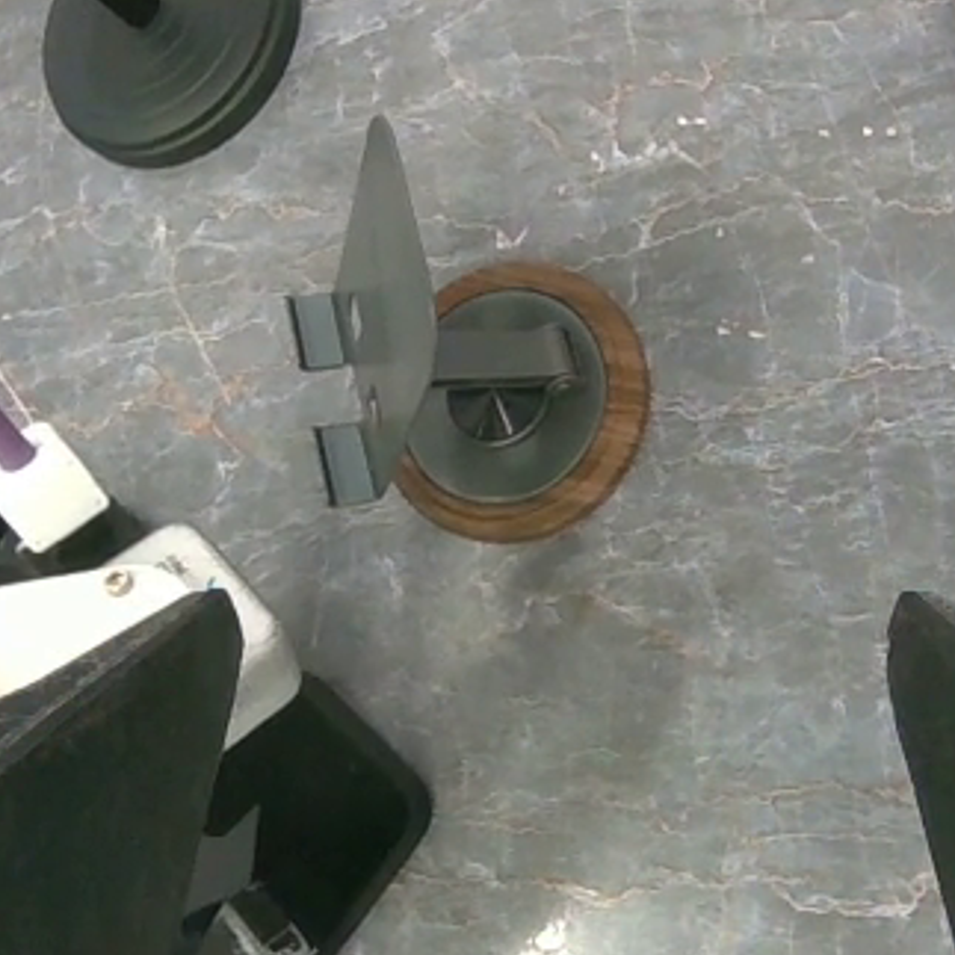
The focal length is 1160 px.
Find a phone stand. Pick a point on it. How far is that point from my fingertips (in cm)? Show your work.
Where the fingertips would meet: pixel (558, 622), depth ≈ 14.9 cm
Phone stand: pixel (504, 385), depth ≈ 35.0 cm
Ahead = object depth - fingertip depth = 35.0 - 14.9 = 20.1 cm
Right of the fingertips ≈ -1.9 cm
Down from the fingertips ≈ -4.3 cm
Distance = √(ahead² + right² + down²) = √(20.1² + (-1.9)² + (-4.3)²) = 20.6 cm
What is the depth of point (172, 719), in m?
0.13
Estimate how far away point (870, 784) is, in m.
0.33
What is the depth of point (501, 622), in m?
0.37
